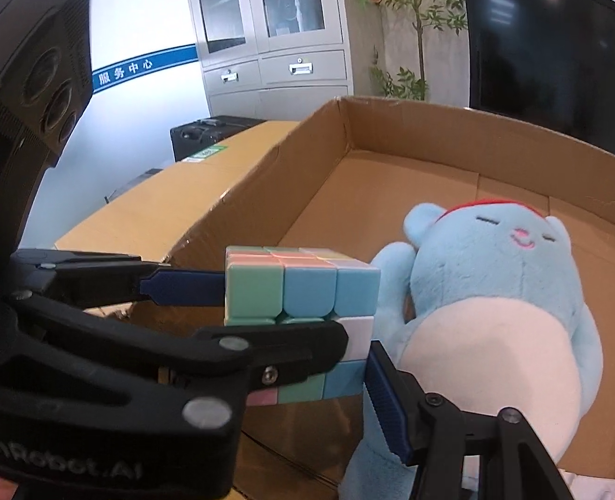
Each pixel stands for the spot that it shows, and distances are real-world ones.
Now find how far the point at (283,66) is from the point at (139,419). Round it. 124 cm
Now find how far the point at (509,162) is from the point at (114,148). Round it. 145 cm
Now find how far the point at (328,435) is from the point at (305,94). Round it. 115 cm
What's the camera depth reading for the point at (283,66)? Round it. 100 cm
Which is closer to where the photo was taken from, the point at (305,94) or the point at (328,435)? the point at (328,435)
